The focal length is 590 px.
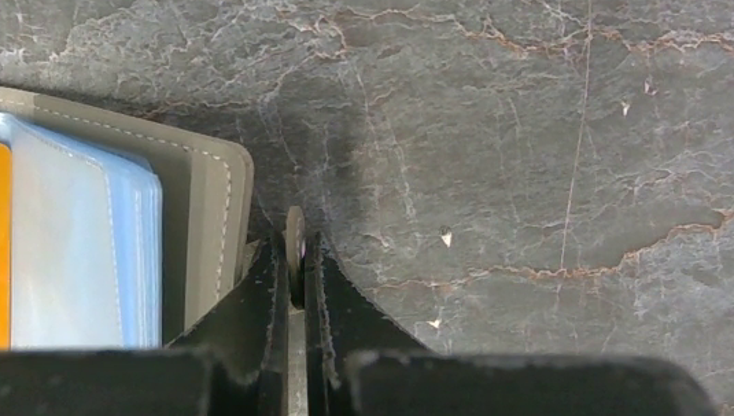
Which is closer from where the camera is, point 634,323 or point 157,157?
point 157,157

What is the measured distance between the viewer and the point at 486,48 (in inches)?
5.92

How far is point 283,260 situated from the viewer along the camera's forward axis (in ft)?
0.398

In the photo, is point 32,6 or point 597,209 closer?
point 32,6

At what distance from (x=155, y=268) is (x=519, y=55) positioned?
10.2 centimetres

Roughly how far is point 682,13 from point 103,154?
14.6 cm

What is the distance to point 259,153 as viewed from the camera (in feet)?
0.483

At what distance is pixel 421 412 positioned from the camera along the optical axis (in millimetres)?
33

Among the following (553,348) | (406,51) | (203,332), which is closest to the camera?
(203,332)

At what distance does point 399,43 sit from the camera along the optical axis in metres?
0.146

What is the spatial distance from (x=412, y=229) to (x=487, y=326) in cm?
3.6

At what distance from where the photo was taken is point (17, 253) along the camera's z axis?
0.438 feet

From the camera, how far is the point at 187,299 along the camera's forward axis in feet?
0.476

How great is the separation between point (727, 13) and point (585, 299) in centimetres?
8.3

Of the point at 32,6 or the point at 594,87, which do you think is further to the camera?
the point at 594,87

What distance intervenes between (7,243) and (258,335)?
3.41 inches

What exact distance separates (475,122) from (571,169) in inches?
1.15

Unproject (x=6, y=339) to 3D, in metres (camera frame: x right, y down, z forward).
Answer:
(-0.089, 0.033, 0.139)

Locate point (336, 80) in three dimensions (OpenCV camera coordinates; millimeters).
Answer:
(-8, -32, 146)

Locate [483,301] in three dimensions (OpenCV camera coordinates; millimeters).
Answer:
(31, 25, 167)

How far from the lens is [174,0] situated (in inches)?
5.32

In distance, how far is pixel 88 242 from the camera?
0.402ft

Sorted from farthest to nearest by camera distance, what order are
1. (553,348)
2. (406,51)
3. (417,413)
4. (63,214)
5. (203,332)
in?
(553,348), (406,51), (63,214), (203,332), (417,413)
